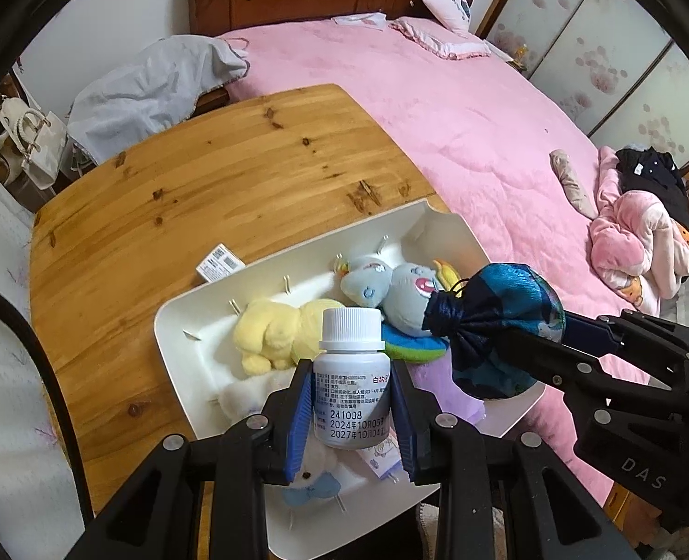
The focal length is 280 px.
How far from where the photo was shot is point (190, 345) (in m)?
0.25

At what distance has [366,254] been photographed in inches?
12.16

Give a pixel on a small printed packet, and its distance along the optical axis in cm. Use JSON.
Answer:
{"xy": [380, 458], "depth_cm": 22.6}

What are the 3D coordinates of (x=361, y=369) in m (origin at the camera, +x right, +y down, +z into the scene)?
(0.006, 0.033, 0.101)

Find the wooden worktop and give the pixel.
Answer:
(187,171)

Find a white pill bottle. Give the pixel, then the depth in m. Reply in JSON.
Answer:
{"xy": [353, 379], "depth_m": 0.100}

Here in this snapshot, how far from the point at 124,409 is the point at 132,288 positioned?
144 millimetres

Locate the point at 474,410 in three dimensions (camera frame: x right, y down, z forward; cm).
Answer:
(12.8, 12.7, 23.7)

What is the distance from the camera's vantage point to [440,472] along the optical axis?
60mm

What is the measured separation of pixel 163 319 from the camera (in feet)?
0.66

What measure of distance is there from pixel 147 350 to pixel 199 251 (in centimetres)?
12.9

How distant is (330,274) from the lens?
306 millimetres

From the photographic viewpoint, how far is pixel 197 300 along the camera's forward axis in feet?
0.74

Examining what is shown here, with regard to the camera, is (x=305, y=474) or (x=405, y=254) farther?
(x=405, y=254)

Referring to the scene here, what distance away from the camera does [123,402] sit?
0.740 feet

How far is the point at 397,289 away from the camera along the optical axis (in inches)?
10.50

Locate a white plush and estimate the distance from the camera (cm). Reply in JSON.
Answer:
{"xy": [312, 476], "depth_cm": 18.6}

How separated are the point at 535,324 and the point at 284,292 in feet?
0.78

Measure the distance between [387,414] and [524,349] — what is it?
71 millimetres

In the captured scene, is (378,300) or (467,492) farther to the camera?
(378,300)

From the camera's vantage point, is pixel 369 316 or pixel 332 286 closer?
pixel 369 316
